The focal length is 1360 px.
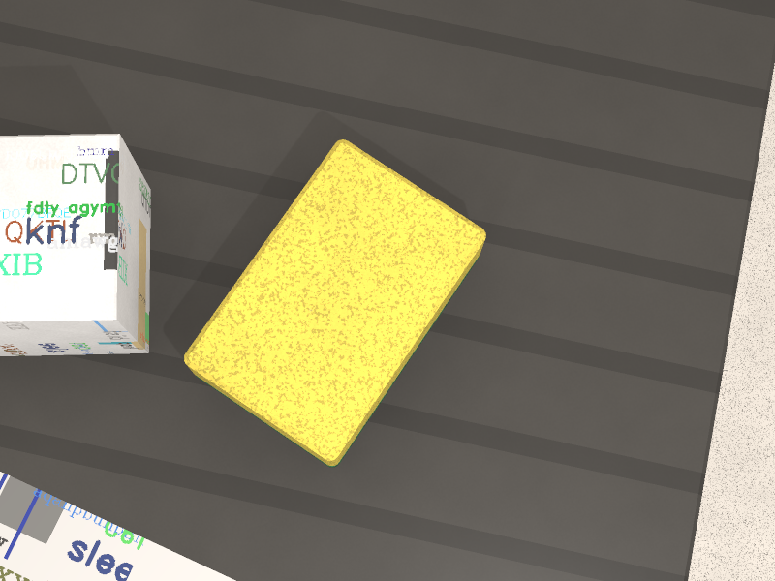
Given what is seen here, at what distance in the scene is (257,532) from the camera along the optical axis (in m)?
0.523

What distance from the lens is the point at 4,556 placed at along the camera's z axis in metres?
0.520

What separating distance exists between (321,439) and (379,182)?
100mm

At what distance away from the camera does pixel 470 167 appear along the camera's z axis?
21.85 inches

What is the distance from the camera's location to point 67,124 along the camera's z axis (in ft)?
1.825

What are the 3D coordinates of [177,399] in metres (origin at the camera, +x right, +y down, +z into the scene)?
(-0.082, 0.043, 0.533)

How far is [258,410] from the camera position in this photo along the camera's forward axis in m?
0.500

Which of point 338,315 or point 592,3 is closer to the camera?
point 338,315

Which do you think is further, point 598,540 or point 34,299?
point 598,540

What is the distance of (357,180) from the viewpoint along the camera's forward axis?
0.517 metres

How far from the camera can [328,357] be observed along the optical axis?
50.3 centimetres

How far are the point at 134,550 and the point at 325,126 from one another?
0.186 metres

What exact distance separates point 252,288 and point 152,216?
0.219 feet

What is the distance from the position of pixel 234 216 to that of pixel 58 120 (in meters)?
0.083

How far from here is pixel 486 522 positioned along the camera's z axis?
525mm

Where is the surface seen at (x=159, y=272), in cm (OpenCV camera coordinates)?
(-9.1, -0.7, 54.4)

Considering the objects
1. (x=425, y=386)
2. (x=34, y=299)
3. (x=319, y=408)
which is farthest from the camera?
(x=425, y=386)
